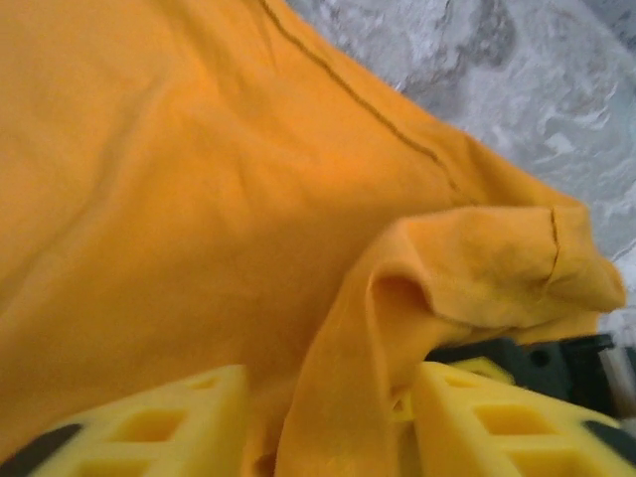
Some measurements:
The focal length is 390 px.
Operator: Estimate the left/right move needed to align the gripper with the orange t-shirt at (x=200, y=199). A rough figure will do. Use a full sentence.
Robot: Centering the tool tip on the orange t-shirt at (x=200, y=199) calls for a sideways translation of 61 mm left.
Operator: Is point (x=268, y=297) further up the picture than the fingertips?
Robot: Yes.
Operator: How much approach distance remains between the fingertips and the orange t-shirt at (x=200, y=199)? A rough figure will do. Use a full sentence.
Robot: The gripper's remaining advance to be level with the orange t-shirt at (x=200, y=199) is 105 mm.
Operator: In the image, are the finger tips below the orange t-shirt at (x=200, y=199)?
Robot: Yes.
